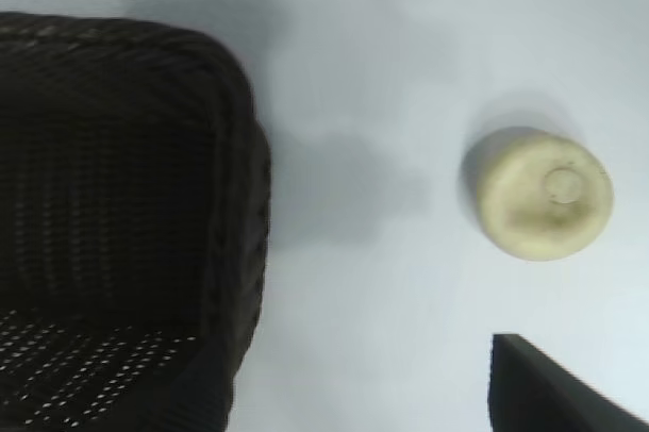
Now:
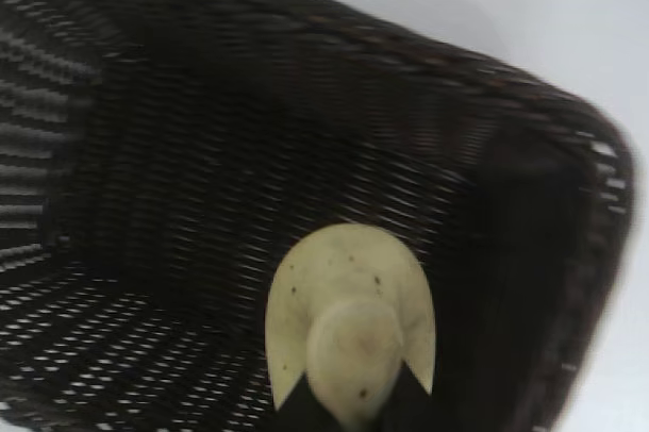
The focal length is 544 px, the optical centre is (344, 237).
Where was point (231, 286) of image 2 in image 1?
[57, 280]
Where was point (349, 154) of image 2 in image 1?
[113, 137]
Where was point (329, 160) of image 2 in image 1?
[99, 147]
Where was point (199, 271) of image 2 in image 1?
[30, 276]
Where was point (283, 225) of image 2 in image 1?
[80, 214]
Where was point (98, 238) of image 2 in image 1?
out of view
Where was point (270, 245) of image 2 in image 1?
[76, 235]
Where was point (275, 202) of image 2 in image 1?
[67, 198]
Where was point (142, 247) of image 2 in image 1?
out of view
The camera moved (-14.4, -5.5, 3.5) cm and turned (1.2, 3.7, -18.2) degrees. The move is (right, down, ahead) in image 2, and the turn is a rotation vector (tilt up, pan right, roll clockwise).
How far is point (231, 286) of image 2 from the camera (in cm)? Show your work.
Match in image 1: (57, 280)
Lens distortion: small
Without the rotation = (57, 280) rotated by (-1.2, -3.7, 18.2) degrees = (10, 192)
Parallax in x = 10 - 231 = -221 px
Pixels from centre = 10 - 344 = -334 px
Depth = (focal length · move right - pixels from centre · move ahead) / parallax = (544 · (-14.4) - (-334) · 3.5) / (-221) = (-7833.6 - (-1169)) / (-221) = -6664.6 / (-221) = 30.2 cm
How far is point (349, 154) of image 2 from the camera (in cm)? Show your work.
Match in image 1: (113, 137)
Lens distortion: small
Without the rotation = (113, 137) rotated by (-1.2, -3.7, 18.2) degrees = (115, 72)
Parallax in x = 115 - 349 = -234 px
Pixels from centre = 115 - 344 = -229 px
Depth = (focal length · move right - pixels from centre · move ahead) / parallax = (544 · (-14.4) - (-229) · 3.5) / (-234) = (-7833.6 - (-801.5)) / (-234) = -7032.1 / (-234) = 30.1 cm
